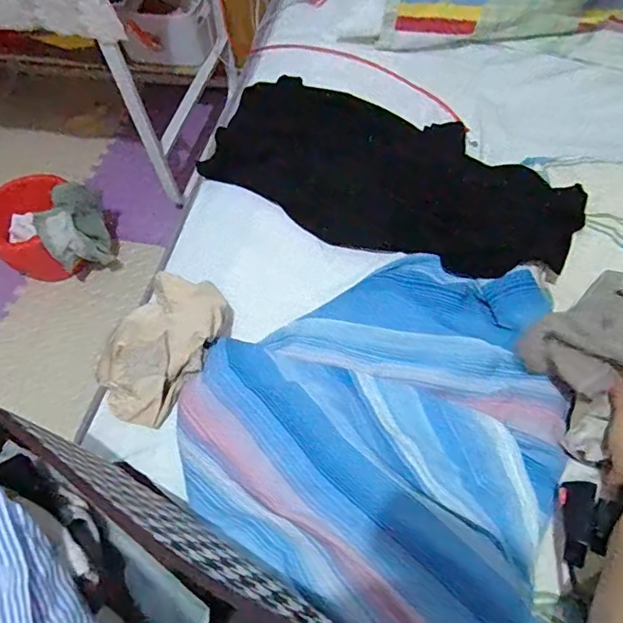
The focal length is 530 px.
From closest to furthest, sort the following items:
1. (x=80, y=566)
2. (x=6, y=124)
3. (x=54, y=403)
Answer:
(x=80, y=566)
(x=54, y=403)
(x=6, y=124)

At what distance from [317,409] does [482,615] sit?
22.3 cm

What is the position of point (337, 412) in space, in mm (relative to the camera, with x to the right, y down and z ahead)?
(26, 100, 528)

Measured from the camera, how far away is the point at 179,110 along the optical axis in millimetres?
1273

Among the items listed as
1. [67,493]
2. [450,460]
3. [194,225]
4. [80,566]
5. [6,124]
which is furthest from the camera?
[6,124]

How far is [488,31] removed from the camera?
830mm

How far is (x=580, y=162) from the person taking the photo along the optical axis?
0.715 meters

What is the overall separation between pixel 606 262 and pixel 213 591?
0.566 m

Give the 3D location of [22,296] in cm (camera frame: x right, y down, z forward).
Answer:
(-66.8, -3.4, 122.0)

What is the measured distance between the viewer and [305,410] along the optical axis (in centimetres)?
52.8

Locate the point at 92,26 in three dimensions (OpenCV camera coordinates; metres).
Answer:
(-0.386, -0.501, 0.930)

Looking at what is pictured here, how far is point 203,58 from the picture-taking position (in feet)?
4.415

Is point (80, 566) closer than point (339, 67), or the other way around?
point (80, 566)

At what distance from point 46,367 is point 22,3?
75.7 cm

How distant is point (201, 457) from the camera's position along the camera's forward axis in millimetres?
532

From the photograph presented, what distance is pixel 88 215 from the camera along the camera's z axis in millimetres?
1153

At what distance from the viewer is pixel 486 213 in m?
0.658

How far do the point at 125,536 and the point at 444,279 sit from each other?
1.375ft

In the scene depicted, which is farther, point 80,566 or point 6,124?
point 6,124

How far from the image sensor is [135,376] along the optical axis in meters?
0.586

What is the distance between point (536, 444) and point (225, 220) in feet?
1.524

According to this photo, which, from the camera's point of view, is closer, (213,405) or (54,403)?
(213,405)

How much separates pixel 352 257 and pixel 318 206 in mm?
95
